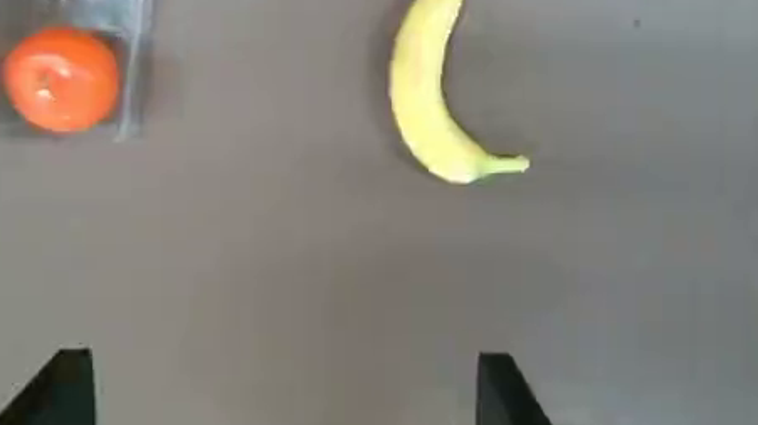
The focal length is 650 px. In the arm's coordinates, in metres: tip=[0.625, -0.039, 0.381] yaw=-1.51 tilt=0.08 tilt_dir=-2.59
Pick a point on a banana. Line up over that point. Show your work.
Banana: at (429, 83)
Where the gripper would land: (302, 120)
Offset right in the picture ≈ 0.095 m
Offset up in the picture ≈ 0.032 m
Picture right, in the arm's axes = (cos(yaw), sin(yaw)) = (cos(-1.51), sin(-1.51)) = (0.061, -0.998)
Picture up, in the arm's axes = (-sin(yaw), cos(yaw)) = (0.998, 0.061)
Move = offset right × picture right + offset up × picture up = 0.095 × (0.061, -0.998) + 0.032 × (0.998, 0.061) = (0.038, -0.093) m
Goal = tip + move = (0.625, -0.039) + (0.038, -0.093) = (0.663, -0.132) m
Distance to move = √(0.038² + (-0.093)²) = 0.100 m
Lined up already (within 0.02 m)? 0.100 ≥ 0.02, so no
